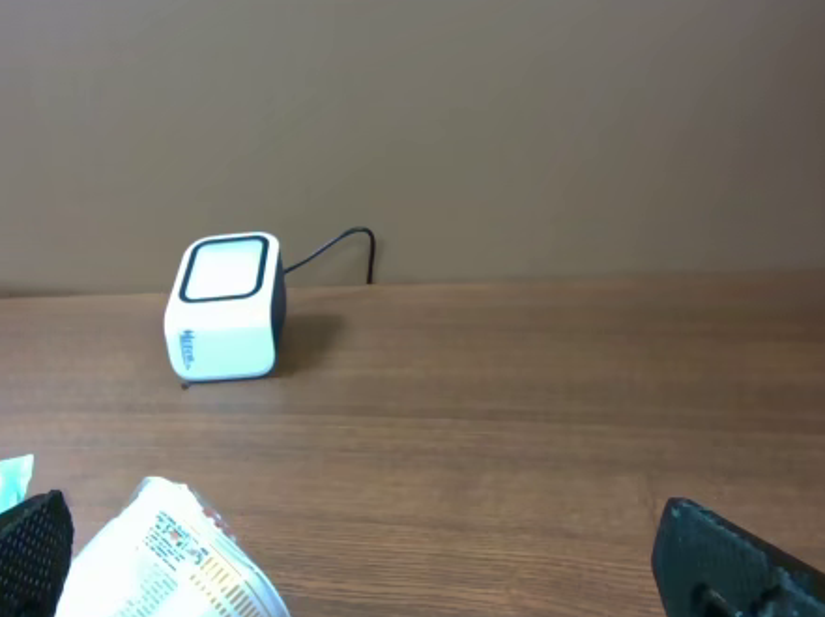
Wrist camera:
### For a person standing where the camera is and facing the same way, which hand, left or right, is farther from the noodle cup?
right

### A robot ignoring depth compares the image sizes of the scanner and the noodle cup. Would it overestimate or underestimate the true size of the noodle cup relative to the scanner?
overestimate

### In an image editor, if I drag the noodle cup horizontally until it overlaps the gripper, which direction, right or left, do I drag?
right

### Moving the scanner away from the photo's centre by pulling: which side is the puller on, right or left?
left

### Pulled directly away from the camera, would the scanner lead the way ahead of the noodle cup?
yes

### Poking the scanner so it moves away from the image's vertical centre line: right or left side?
right

